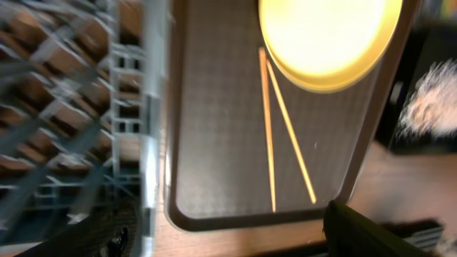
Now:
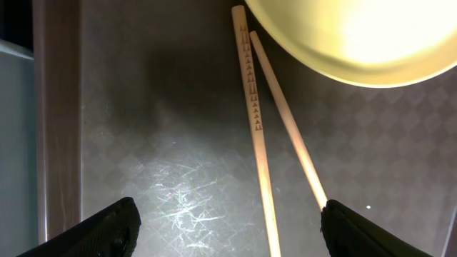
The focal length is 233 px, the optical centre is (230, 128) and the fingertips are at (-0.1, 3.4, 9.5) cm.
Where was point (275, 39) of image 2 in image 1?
[280, 70]
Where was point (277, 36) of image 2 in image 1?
[279, 67]
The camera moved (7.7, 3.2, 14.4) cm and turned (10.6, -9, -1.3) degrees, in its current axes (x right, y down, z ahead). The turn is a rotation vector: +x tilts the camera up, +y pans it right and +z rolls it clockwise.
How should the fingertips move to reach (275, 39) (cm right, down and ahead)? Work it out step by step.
Same point in image 1: (280, 70)
Lens distortion: small
Without the rotation = (280, 70) rotated by (-10.6, 9, 1.3) degrees = (319, 114)
Disparity in y = 114 - 39 = 75 px
Pixels from centre = 114 - 128 = -14 px
Depth = (focal length * move down - pixels from centre * move ahead) / disparity = (233 * 3.2 - (-14) * 14.4) / 75 = (745.6 - (-201.6)) / 75 = 947.2 / 75 = 12.6 cm
Right of the camera = (x - centre x) * depth / focal length = (275 - 230) * 12.6 / 233 = 2.4 cm
Down from the camera = (y - centre y) * depth / focal length = (39 - 128) * 12.6 / 233 = -4.8 cm
Offset = (right, down, depth) - fingertips = (2.4, -4.8, 12.6) - (-0.1, 3.4, 9.5) = (2.5, -8.2, 3.1) cm
Would closing now pinch that exact spot? no
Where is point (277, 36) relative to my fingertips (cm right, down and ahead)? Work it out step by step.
Same point in image 1: (279, 67)
Lens distortion: small
Without the rotation = (279, 67) rotated by (-10.6, 9, 1.3) degrees = (318, 111)
Disparity in y = 111 - 36 = 75 px
Pixels from centre = 111 - 128 = -17 px
Depth = (focal length * move down - pixels from centre * move ahead) / disparity = (233 * 3.2 - (-17) * 14.4) / 75 = (745.6 - (-244.8)) / 75 = 990.4 / 75 = 13.2 cm
Right of the camera = (x - centre x) * depth / focal length = (277 - 230) * 13.2 / 233 = 2.7 cm
Down from the camera = (y - centre y) * depth / focal length = (36 - 128) * 13.2 / 233 = -5.2 cm
Offset = (right, down, depth) - fingertips = (2.7, -5.2, 13.2) - (-0.1, 3.4, 9.5) = (2.8, -8.6, 3.7) cm
Would closing now pinch that exact spot? no
